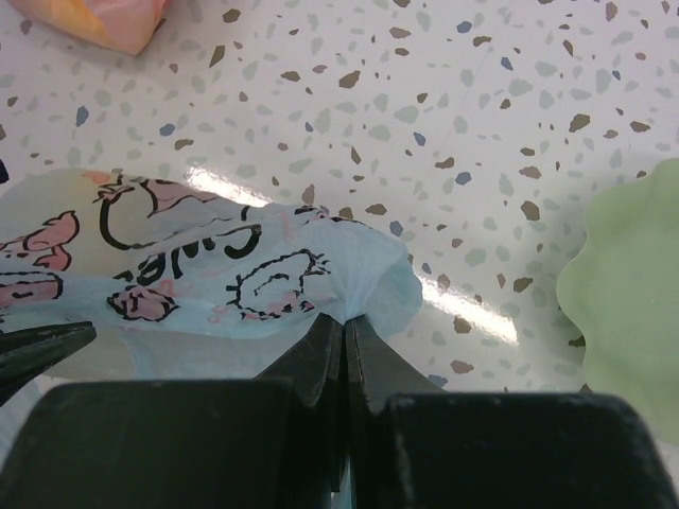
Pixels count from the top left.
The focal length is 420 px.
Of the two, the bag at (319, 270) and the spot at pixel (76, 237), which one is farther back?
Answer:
spot at pixel (76, 237)
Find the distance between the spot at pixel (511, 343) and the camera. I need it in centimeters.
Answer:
38.2
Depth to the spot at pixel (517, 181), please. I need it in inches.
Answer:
15.7
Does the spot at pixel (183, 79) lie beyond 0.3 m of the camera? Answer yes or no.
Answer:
Yes.
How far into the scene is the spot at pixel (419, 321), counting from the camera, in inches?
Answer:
15.2
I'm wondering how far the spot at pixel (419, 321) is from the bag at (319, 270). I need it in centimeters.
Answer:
25.7
